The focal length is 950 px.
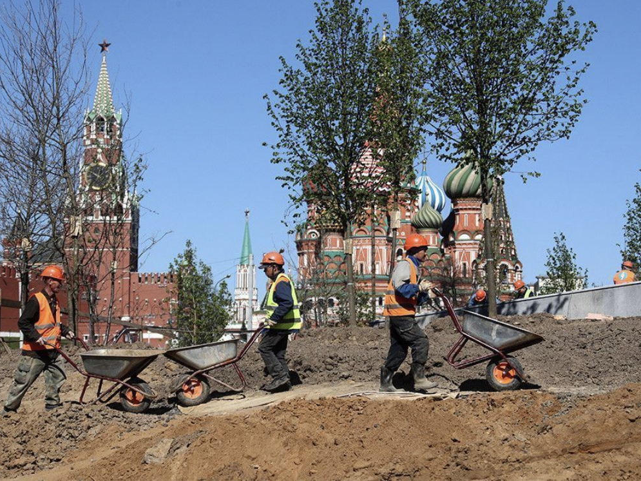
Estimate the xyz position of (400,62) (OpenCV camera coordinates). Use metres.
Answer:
(1.59, -3.55, 18.88)

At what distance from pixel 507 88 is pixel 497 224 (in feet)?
72.9

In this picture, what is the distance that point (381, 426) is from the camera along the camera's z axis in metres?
8.65

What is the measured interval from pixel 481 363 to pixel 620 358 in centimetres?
151

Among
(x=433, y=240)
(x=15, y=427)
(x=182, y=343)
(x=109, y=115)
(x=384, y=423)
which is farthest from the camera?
(x=433, y=240)

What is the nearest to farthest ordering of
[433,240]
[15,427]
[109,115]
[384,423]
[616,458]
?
[616,458] < [384,423] < [15,427] < [109,115] < [433,240]

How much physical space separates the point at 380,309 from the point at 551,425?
47544mm

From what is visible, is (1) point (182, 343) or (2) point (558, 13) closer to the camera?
(2) point (558, 13)

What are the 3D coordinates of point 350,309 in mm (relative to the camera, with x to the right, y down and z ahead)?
(585, 1326, 18275)

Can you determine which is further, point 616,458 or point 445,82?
point 445,82

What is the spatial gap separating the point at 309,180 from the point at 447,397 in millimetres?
9942

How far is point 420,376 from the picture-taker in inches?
389

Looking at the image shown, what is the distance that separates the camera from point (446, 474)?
25.2 feet

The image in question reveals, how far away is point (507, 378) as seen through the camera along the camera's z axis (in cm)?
975

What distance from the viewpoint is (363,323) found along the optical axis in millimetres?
29615

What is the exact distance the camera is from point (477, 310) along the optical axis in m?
18.5

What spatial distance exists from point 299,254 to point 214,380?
4144cm

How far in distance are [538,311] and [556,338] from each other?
528 centimetres

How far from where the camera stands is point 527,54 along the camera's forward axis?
640 inches

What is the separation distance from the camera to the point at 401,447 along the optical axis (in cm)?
827

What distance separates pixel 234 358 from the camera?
11.3m

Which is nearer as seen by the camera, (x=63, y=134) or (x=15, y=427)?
(x=15, y=427)

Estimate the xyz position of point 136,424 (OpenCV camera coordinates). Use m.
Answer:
(-2.06, 2.06, 10.54)
